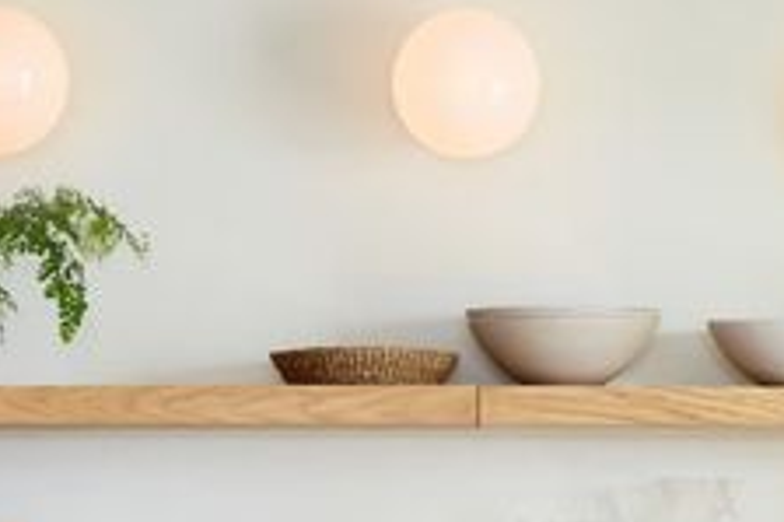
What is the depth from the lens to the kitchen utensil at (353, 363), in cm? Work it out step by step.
Opposite edges: (271, 365), (458, 365)
Physical span parallel to the image plane ≈ 26.4 cm
Apparent span = 458 - 271 = 187 px
Focal length ≈ 2840 px
Distance = focal length × physical span / apparent span = 2840 × 26.4 / 187 = 400.9 cm
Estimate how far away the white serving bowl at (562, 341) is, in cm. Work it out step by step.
Opposite edges: (467, 326), (659, 326)
Physical span parallel to the image plane ≈ 27.2 cm
Apparent span = 659 - 467 = 192 px
Distance = focal length × physical span / apparent span = 2840 × 27.2 / 192 = 402.3 cm
